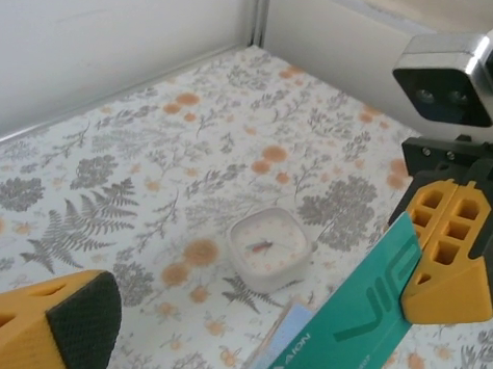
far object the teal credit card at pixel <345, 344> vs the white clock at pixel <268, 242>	white clock
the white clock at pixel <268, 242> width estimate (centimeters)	9.1
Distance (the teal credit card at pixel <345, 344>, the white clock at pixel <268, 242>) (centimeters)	34.3
